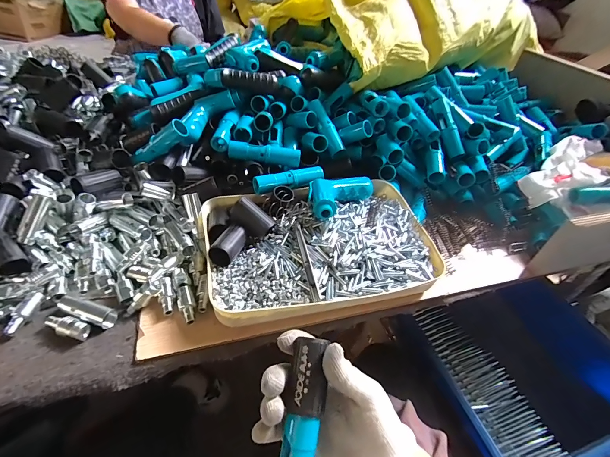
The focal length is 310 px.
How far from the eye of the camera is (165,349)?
368mm

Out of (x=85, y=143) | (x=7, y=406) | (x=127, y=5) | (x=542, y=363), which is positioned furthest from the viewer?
(x=127, y=5)

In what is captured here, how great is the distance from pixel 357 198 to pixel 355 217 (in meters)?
0.05

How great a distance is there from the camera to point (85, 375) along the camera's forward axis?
0.34 m

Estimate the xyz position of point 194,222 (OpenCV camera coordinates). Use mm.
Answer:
(-167, -9, 469)

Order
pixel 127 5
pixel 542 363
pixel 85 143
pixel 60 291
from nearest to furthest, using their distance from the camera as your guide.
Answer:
pixel 60 291, pixel 85 143, pixel 542 363, pixel 127 5

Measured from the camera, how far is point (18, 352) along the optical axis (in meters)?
0.35

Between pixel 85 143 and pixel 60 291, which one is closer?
pixel 60 291

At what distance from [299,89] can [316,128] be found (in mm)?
83

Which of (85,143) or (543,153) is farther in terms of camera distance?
(543,153)

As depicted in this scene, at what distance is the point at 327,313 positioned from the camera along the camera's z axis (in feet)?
1.37

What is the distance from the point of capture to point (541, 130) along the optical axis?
679 mm

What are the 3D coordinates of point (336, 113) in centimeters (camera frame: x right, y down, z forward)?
(6.3, -23.2, 62.2)

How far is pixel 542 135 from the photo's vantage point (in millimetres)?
675

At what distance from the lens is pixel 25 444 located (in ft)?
1.42

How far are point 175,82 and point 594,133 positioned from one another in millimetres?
835

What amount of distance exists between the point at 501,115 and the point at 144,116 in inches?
28.83

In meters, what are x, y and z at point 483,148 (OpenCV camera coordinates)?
(0.333, -0.149, 0.576)

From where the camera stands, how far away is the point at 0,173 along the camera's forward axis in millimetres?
493

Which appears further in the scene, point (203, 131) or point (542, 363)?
point (542, 363)

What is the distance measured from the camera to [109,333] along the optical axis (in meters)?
0.38

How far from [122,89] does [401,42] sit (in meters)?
0.53

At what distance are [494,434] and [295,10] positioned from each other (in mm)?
1055
